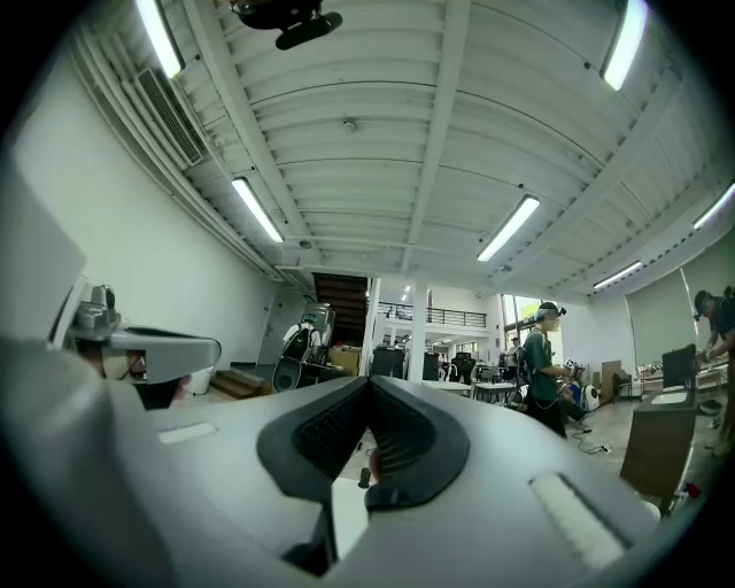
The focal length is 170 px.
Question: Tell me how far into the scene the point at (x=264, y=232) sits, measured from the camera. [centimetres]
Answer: Around 265.7 cm

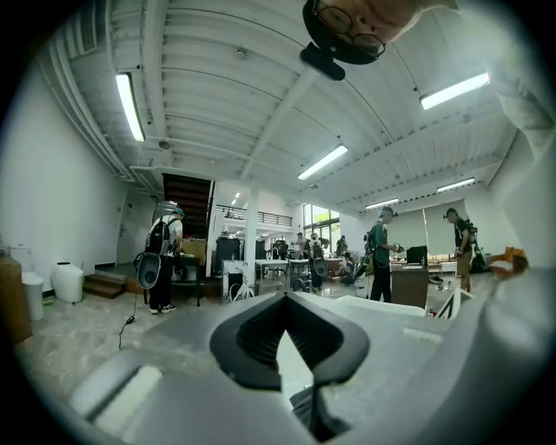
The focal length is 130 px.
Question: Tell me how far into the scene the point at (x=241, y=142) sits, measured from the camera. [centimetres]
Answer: Around 200.0 cm

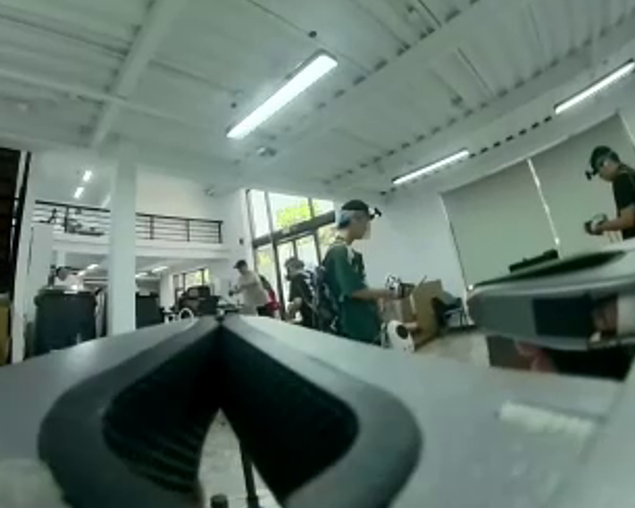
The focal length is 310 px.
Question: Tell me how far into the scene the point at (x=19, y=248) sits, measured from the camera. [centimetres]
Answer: Around 202.6 cm

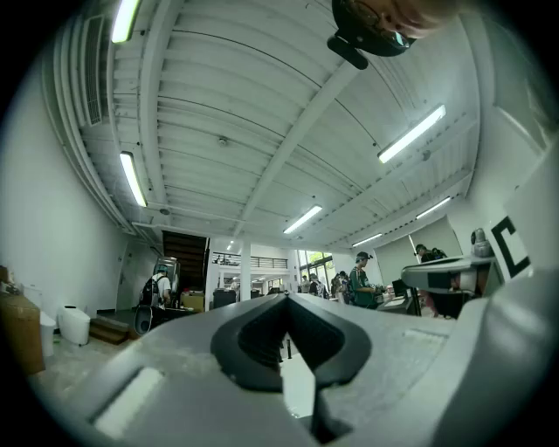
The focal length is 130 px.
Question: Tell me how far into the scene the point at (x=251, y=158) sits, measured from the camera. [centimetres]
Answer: Around 162.5 cm

